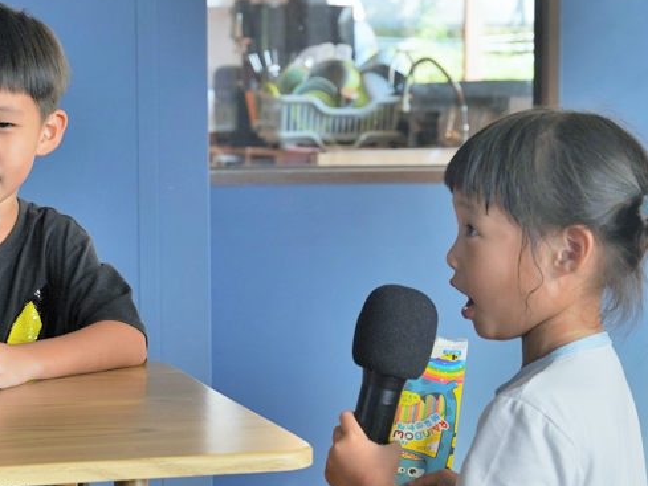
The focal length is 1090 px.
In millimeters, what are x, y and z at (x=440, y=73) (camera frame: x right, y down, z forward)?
(299, -438, 2858)

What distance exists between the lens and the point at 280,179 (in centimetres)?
266

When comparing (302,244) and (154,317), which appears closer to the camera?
(154,317)

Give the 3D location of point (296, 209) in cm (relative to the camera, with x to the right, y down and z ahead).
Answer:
(-7, -8, 267)

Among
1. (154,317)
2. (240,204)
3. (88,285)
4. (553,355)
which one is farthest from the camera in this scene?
(240,204)

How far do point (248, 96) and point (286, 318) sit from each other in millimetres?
566

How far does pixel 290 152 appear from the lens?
2.74 m

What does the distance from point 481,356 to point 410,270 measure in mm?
287

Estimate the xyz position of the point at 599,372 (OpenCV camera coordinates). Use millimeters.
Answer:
(260, 123, 1062)

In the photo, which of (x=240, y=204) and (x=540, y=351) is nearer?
(x=540, y=351)

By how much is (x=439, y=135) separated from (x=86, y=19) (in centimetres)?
105

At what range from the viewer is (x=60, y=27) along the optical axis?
7.01 ft

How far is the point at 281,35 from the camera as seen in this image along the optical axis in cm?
275

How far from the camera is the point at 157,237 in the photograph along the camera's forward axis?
220 cm

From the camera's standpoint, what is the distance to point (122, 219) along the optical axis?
7.18ft

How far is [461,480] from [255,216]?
1710 mm

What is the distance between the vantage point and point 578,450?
983 millimetres

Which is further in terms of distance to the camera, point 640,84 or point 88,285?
point 640,84

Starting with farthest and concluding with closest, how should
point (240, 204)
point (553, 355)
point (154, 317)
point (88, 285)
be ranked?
1. point (240, 204)
2. point (154, 317)
3. point (88, 285)
4. point (553, 355)

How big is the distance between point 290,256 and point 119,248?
58 cm

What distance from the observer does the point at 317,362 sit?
2.69 metres

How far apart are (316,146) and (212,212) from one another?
1.08 feet

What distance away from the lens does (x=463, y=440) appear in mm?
2769
